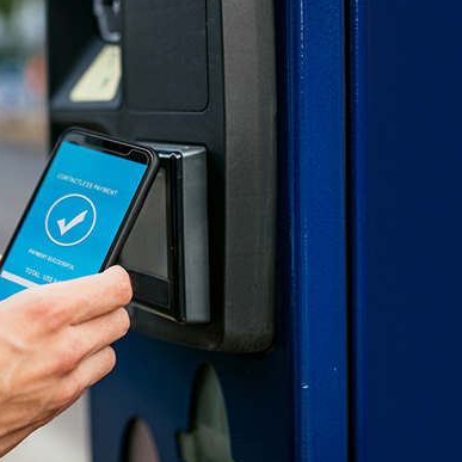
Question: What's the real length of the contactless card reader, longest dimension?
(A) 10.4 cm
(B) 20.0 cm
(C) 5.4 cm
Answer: (A)

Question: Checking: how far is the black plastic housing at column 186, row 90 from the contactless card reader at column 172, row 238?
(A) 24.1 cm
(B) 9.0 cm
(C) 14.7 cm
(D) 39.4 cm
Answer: (B)

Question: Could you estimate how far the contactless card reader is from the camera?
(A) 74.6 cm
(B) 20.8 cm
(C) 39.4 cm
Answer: (A)

